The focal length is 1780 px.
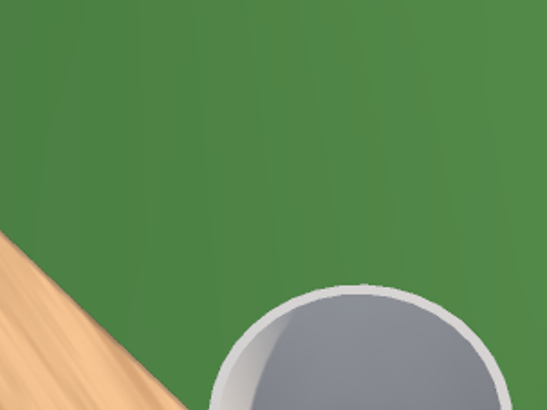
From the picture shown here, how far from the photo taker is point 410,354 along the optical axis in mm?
535

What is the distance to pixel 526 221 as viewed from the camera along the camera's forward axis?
24.96 inches

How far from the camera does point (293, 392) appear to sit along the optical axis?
1.799 feet

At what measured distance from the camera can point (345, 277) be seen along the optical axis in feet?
2.053

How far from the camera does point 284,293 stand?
0.624 meters

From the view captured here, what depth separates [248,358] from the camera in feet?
1.687

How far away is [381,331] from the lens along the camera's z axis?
53.0 cm
